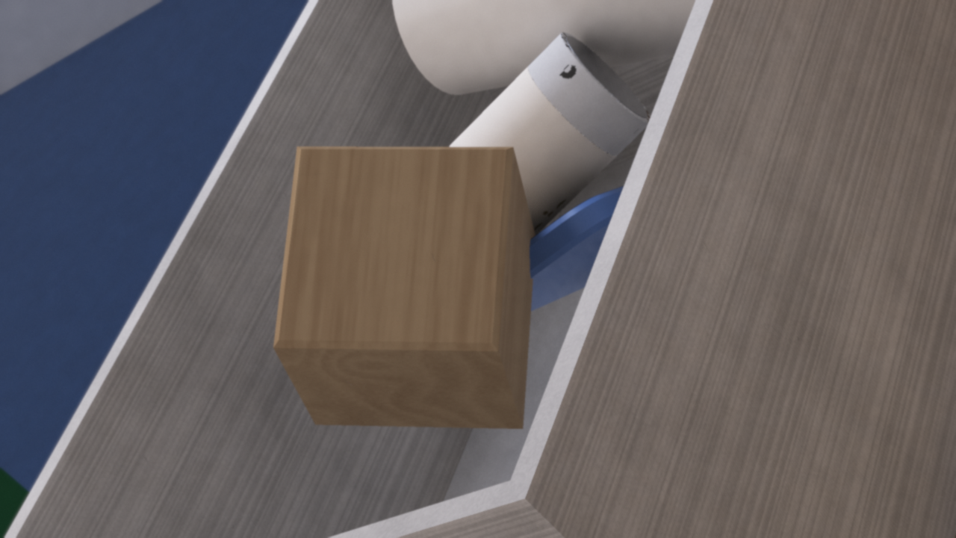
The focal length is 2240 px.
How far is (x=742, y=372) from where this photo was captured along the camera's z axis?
475 mm

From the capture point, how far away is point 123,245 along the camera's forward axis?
3848 mm

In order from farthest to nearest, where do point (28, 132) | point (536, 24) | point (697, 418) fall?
point (28, 132)
point (536, 24)
point (697, 418)

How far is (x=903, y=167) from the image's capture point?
21.68 inches

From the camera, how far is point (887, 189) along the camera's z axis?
542mm

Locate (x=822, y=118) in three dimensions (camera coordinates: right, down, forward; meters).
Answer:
(0.081, -0.036, 0.530)

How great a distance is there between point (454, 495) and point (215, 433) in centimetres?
9.0

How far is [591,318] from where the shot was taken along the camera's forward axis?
444 mm

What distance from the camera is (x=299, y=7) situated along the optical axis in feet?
13.525

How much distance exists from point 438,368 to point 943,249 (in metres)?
0.131

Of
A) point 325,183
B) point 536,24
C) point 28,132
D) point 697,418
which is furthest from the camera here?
point 28,132

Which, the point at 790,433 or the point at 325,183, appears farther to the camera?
the point at 325,183

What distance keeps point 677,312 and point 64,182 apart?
3.979 m

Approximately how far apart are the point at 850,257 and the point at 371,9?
0.251 m

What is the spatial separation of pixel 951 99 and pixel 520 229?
0.397ft

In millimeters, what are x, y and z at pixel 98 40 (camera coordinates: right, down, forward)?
(-837, -503, 4940)

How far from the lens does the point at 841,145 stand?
0.532 m

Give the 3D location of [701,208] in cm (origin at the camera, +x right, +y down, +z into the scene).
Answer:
(4.8, -1.3, 48.2)

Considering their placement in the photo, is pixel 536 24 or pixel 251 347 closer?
pixel 536 24

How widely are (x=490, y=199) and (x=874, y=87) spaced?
0.102m

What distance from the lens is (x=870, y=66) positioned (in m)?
0.553

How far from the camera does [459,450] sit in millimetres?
694

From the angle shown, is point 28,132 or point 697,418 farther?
point 28,132
